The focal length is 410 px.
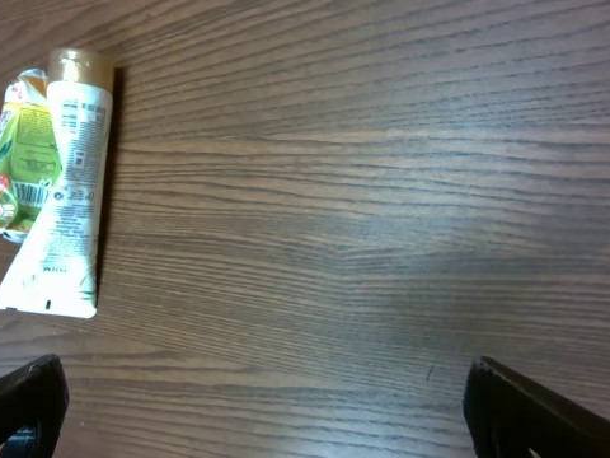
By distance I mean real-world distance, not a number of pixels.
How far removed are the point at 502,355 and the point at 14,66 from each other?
467 mm

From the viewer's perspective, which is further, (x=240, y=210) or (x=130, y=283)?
(x=130, y=283)

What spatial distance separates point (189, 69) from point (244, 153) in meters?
0.081

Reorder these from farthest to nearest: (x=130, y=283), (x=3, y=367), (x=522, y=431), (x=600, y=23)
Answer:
(x=3, y=367) → (x=130, y=283) → (x=600, y=23) → (x=522, y=431)

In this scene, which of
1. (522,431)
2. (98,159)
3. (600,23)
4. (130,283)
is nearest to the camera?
(522,431)

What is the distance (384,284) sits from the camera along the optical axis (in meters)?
0.264

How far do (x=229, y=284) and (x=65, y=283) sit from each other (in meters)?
0.138

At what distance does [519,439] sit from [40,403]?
9.5 cm

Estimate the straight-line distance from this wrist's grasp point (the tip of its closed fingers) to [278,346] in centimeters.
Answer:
19.9

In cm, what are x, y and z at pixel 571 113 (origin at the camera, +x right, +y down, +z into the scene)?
(14.1, -6.1, 23.3)

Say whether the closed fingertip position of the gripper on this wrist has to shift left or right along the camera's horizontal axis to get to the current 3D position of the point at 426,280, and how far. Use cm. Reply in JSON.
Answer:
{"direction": "right", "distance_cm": 8.2}

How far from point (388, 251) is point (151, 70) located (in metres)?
0.228

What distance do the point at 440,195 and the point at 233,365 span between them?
0.605ft

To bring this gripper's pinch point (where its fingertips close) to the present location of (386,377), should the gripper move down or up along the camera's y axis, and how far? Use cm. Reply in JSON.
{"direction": "down", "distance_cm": 5.9}

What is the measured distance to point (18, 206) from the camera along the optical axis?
1.027 feet

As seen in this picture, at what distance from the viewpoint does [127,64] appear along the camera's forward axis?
32.3 cm

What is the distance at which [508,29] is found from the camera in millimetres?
240

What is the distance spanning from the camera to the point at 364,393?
10.62 inches

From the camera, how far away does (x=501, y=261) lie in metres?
0.244

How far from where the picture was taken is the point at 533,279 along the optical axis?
9.44 inches

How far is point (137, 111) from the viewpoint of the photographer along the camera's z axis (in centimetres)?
32.1

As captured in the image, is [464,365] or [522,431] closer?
[522,431]

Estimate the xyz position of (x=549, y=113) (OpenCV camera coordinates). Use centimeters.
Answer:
(13.2, -6.2, 23.5)

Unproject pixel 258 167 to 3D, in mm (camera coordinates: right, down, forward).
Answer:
(-33, -43, 289)

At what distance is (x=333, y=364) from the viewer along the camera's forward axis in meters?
0.276

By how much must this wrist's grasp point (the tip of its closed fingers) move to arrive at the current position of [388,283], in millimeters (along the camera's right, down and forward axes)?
(61, -1, 169)

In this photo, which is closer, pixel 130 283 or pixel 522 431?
pixel 522 431
